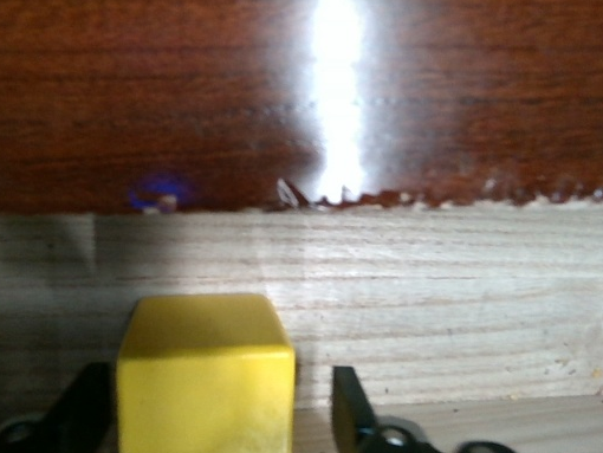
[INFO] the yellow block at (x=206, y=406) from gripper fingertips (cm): 3.8
